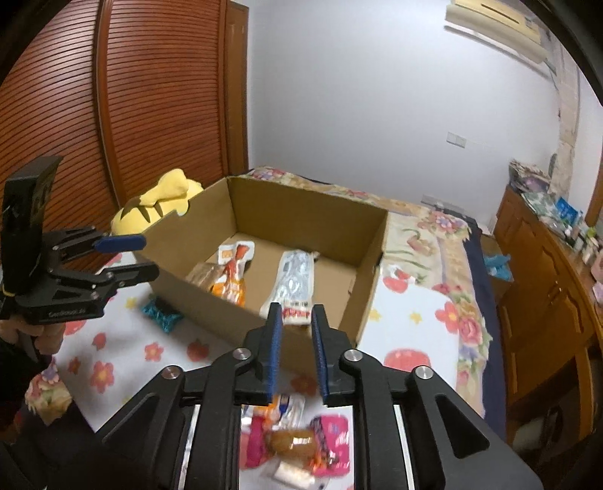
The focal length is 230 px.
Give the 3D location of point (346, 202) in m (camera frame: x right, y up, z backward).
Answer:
(0.080, 0.073, -0.350)

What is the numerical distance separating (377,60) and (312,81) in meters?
0.606

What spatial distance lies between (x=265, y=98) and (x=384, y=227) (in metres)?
2.183

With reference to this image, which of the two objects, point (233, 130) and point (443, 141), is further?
point (233, 130)

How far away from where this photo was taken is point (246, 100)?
6.366 feet

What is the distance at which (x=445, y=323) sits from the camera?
0.992 feet

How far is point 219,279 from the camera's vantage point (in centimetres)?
36.0

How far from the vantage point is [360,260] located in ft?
1.296

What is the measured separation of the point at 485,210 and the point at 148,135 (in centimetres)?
249.4

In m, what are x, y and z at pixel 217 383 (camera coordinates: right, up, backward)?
(-0.024, -0.041, -0.060)

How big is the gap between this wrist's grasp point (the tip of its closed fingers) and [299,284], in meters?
0.216

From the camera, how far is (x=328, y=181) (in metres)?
2.152

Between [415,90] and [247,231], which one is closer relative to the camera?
[247,231]

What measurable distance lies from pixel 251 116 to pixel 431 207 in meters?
1.960

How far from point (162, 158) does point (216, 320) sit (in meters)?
0.955

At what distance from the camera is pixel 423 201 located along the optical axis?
1844 millimetres

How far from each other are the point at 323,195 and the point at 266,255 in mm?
154

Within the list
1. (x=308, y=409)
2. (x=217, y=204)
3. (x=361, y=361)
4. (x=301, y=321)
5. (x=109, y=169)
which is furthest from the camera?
(x=109, y=169)

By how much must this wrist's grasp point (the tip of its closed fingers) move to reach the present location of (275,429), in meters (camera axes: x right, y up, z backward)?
(-0.021, -0.145, -0.052)

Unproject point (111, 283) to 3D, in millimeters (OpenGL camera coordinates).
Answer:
(-148, -28, -142)

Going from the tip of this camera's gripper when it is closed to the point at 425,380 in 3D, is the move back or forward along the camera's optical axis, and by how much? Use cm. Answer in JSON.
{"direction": "back", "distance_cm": 7.1}

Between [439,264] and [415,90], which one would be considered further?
[415,90]

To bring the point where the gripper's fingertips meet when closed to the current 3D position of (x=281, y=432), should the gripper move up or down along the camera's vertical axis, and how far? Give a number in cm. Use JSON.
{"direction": "down", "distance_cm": 14.3}

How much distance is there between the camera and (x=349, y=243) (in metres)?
0.385

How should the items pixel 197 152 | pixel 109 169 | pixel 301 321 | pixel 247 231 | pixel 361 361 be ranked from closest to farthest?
1. pixel 361 361
2. pixel 301 321
3. pixel 247 231
4. pixel 109 169
5. pixel 197 152

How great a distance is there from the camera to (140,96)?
2.067ft

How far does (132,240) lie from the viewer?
19.1 cm
